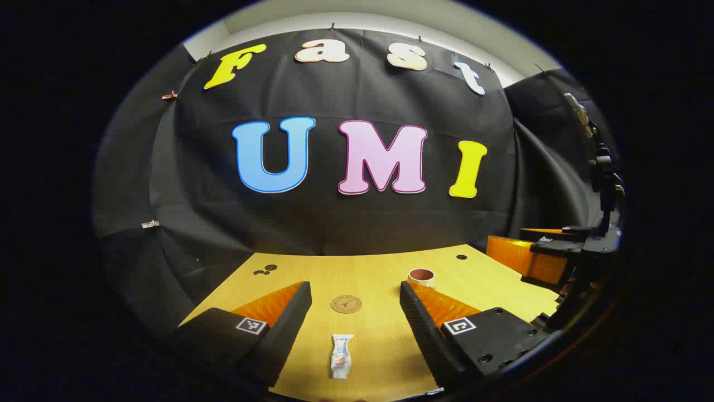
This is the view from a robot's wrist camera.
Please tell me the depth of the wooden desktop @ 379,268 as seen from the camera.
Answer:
roughly 650 millimeters
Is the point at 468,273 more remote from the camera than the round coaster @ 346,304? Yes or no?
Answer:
yes
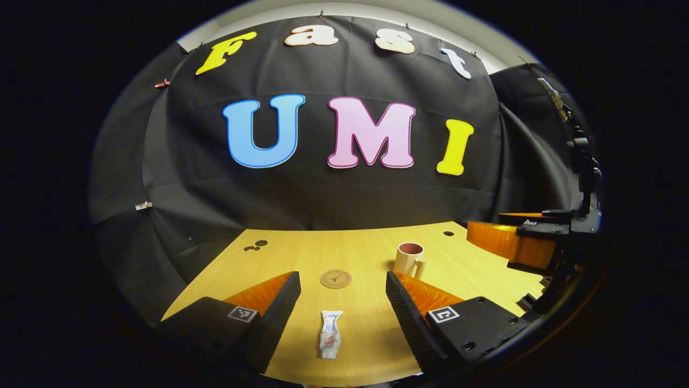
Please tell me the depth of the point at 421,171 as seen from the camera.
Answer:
roughly 701 millimeters
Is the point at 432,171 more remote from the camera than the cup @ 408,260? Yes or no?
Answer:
yes
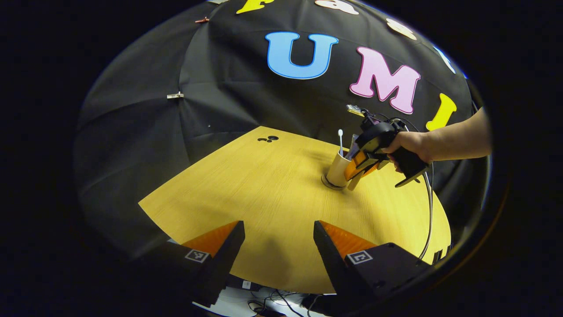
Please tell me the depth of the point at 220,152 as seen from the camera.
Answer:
roughly 478 millimeters
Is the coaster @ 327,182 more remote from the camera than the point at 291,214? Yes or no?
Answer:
yes
